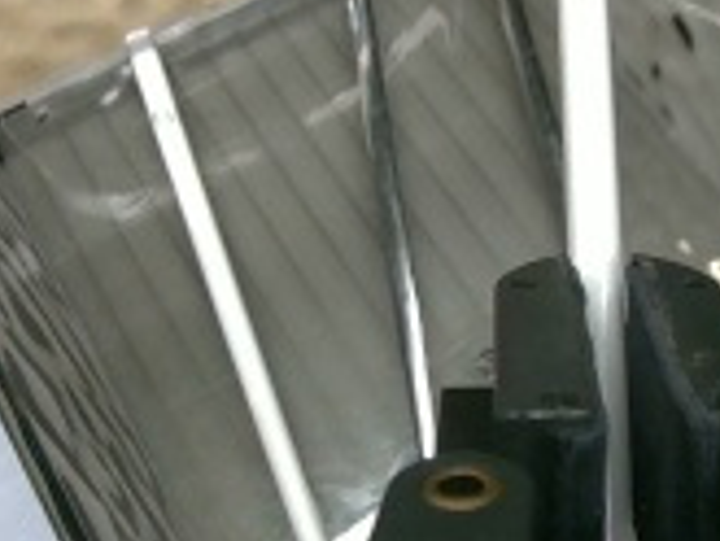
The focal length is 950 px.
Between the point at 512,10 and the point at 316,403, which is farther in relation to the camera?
the point at 512,10

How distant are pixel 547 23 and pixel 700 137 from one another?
5.7cm

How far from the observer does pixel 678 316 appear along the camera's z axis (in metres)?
0.09

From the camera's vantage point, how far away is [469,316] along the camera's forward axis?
22.2 cm

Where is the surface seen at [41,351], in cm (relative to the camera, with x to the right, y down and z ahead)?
(-5.6, 1.5, 18.3)

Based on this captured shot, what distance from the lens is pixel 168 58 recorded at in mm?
266

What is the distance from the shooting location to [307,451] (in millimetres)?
213

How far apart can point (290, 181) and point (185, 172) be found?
0.03m

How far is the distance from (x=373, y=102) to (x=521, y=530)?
19.5 cm

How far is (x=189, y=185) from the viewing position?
0.24 metres

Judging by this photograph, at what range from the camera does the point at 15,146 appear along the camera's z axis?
259 mm

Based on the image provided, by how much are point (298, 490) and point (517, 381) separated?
13.2 centimetres

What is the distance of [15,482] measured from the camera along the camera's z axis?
0.730 feet

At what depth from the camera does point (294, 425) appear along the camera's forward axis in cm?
21.6

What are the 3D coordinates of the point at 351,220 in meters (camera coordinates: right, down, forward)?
(-0.001, -0.012, 0.237)

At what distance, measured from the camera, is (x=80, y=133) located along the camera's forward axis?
258mm

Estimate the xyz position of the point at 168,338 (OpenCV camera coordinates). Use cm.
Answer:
(-4.3, 1.6, 22.9)

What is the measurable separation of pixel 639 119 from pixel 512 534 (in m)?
0.19

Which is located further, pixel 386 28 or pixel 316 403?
pixel 386 28

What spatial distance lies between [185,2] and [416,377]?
0.12 metres

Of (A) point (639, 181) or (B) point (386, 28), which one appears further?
(B) point (386, 28)
